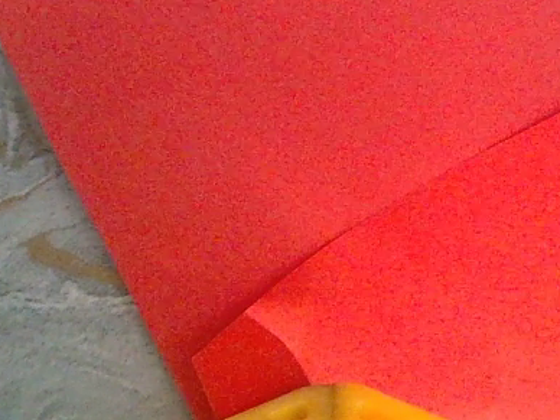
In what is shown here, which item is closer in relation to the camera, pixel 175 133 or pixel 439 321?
pixel 175 133

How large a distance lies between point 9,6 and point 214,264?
0.041 m

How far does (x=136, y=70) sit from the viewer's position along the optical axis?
2.91 inches

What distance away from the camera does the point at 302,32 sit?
82mm

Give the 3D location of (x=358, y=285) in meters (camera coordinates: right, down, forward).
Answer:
(0.013, 0.012, 0.092)

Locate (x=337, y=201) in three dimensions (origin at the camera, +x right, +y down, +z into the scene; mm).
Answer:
(9, -1, 88)

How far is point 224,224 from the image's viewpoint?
8.2 centimetres

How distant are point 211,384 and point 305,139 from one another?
3.9 cm

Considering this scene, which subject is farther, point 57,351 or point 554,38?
point 554,38

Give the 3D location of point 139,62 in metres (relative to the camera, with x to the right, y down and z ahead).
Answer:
(-0.018, -0.019, 0.074)

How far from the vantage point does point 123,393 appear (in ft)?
0.265

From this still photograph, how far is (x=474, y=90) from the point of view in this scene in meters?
0.095

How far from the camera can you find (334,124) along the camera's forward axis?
0.282ft

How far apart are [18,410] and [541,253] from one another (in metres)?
0.093

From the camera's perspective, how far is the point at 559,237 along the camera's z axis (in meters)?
0.109

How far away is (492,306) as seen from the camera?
104mm

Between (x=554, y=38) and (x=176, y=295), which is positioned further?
(x=554, y=38)

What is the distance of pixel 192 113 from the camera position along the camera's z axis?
0.077 metres

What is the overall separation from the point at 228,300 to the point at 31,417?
30 millimetres

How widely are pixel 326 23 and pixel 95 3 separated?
0.032 m

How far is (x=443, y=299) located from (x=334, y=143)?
3.6 centimetres
